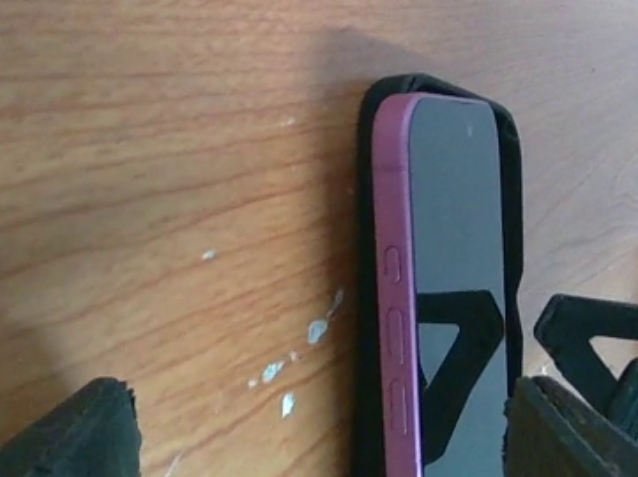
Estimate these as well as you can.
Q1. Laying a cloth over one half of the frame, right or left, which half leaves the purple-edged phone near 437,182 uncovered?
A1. left

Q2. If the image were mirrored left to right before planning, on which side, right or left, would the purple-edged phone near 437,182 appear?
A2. left

